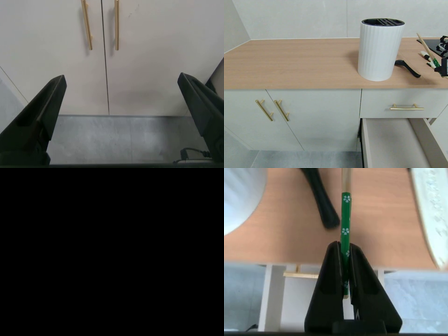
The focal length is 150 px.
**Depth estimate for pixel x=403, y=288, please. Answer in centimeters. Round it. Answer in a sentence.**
That's 96 cm.

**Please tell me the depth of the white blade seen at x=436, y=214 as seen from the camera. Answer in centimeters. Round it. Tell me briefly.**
About 23 cm.

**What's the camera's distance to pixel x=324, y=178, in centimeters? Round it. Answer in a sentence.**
That's 24 cm.

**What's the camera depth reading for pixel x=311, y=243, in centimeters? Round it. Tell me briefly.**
Somewhere near 22 cm.

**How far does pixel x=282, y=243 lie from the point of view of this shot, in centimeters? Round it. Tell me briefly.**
Depth: 21 cm.

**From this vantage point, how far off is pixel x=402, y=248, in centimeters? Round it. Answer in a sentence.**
Pixel x=402, y=248 sits about 22 cm away.

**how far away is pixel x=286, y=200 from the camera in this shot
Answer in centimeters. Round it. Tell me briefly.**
About 23 cm from the camera.

